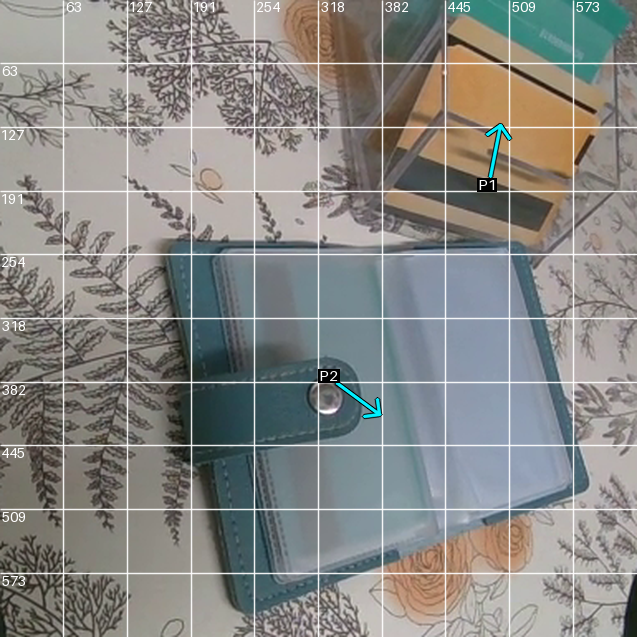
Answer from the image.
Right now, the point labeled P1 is 199 mm from the gripper tips.
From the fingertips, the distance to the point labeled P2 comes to 113 mm.
